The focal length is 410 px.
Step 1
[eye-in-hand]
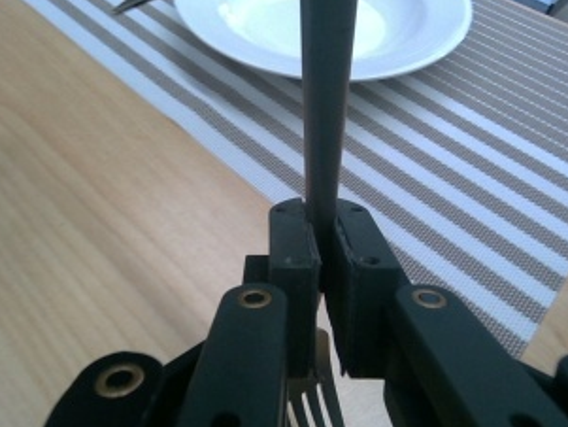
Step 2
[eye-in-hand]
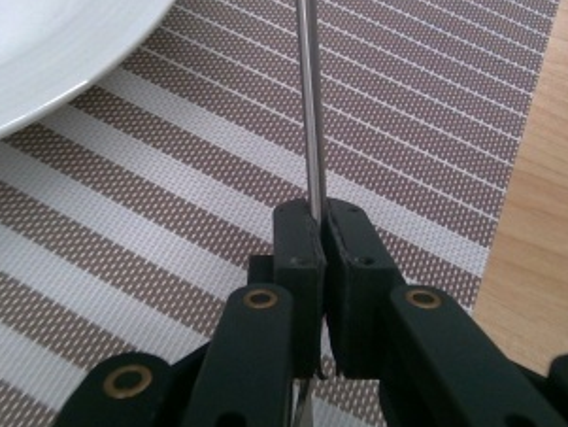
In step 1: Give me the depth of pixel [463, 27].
Its depth is about 26.8 cm.
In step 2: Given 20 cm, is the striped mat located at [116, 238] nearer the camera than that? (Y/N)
Y
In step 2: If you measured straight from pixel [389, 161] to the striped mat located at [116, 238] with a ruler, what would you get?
Somewhere around 9.6 cm.
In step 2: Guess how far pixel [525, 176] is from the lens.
15.4 cm.
